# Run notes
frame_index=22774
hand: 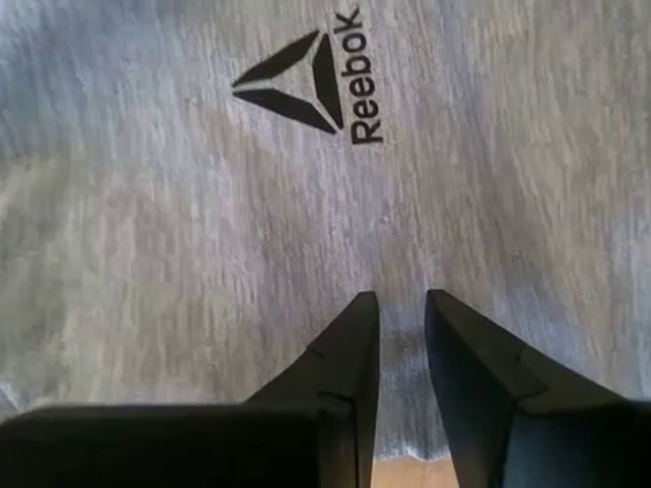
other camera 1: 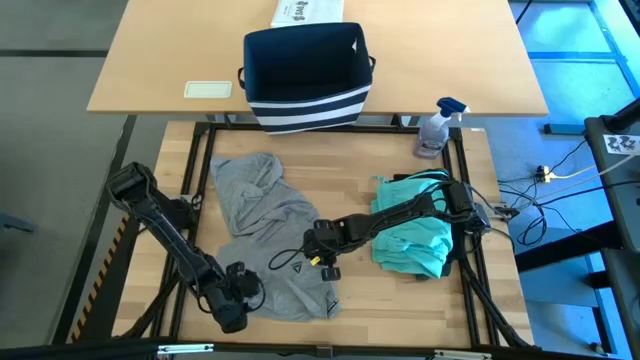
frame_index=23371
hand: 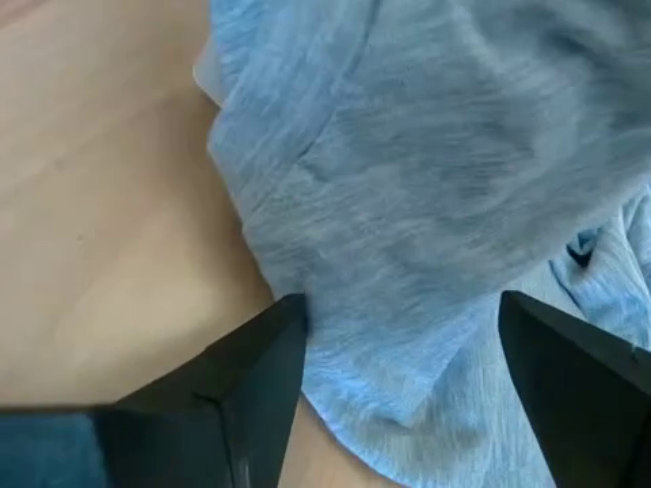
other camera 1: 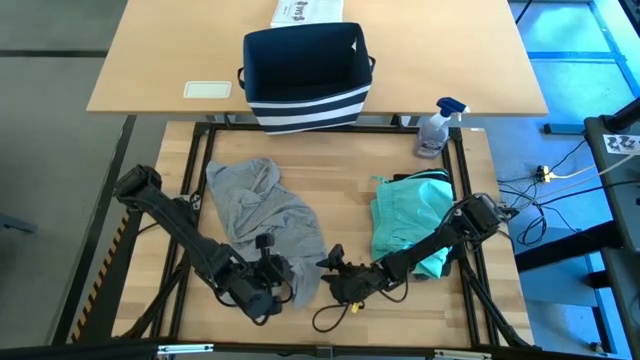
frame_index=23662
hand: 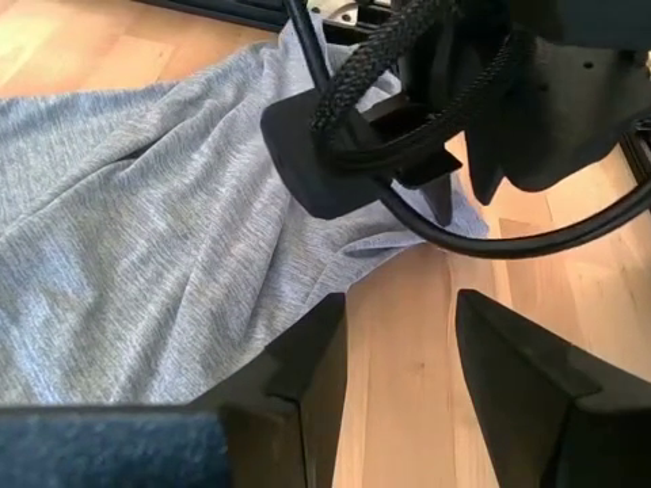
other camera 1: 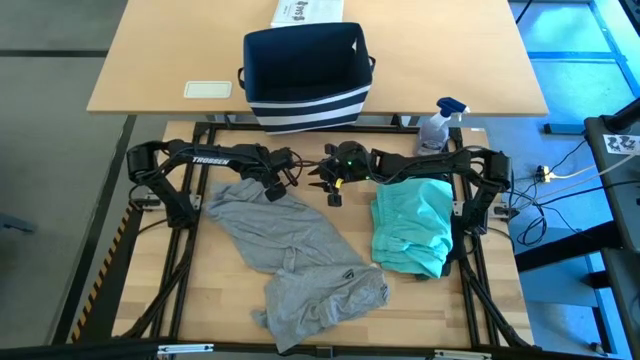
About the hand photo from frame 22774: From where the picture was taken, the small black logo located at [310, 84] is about 0.114 m away.
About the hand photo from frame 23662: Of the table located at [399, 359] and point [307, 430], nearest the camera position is point [307, 430].
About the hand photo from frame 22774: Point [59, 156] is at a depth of 0.120 m.
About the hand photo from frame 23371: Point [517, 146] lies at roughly 0.084 m from the camera.
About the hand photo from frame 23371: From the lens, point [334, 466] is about 0.120 m away.
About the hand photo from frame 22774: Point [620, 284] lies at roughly 0.102 m from the camera.
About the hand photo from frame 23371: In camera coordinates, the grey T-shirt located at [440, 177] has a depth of 0.093 m.
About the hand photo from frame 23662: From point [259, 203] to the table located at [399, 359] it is 0.129 m.
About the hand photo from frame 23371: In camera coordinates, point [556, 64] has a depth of 0.074 m.
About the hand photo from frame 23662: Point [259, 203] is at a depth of 0.284 m.
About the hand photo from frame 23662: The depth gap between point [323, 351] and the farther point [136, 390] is 0.142 m.
